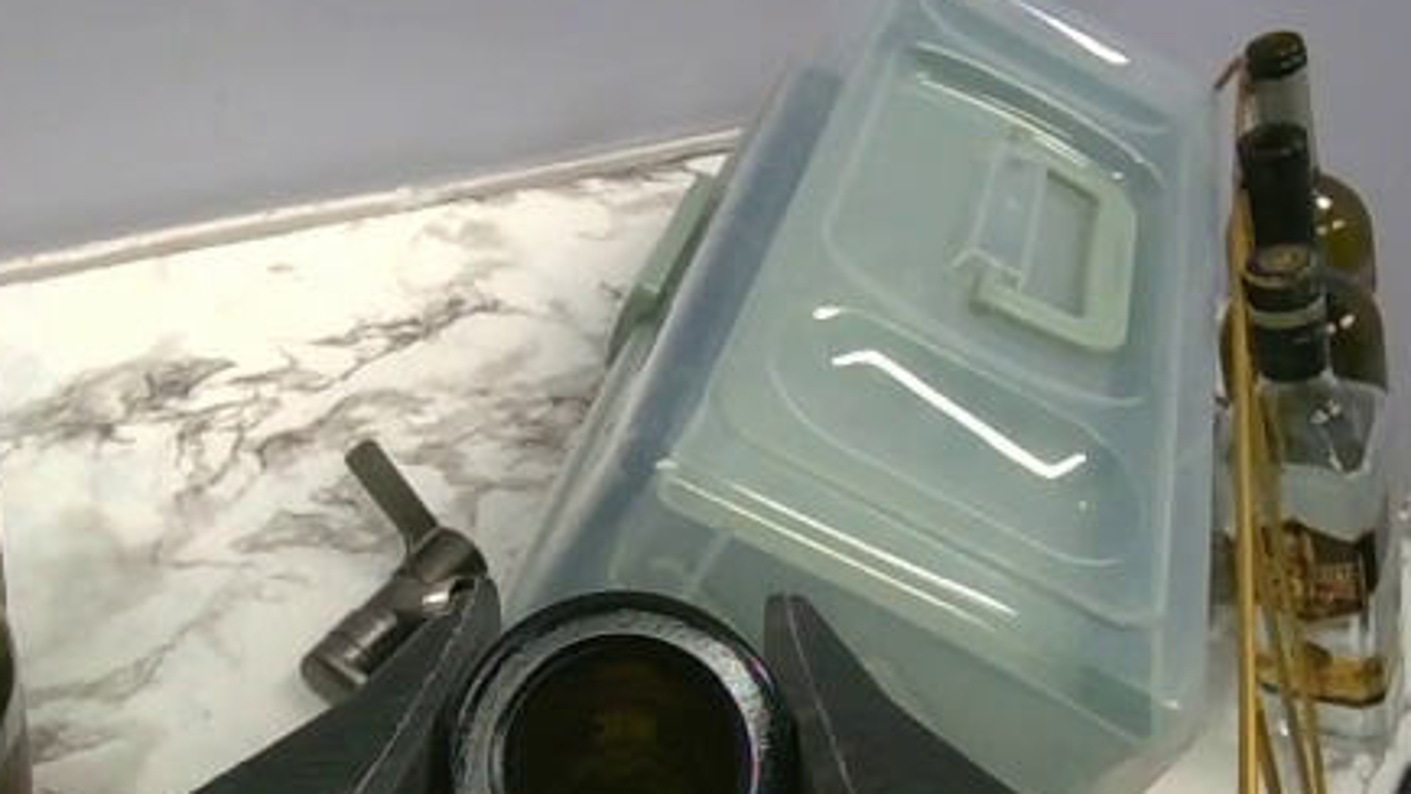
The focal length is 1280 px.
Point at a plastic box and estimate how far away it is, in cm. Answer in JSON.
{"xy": [902, 398], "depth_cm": 39.8}
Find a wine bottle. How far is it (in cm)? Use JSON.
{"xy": [622, 750], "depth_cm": 14.5}
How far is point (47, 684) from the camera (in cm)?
46.6
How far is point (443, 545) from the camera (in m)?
0.522
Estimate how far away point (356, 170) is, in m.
0.667
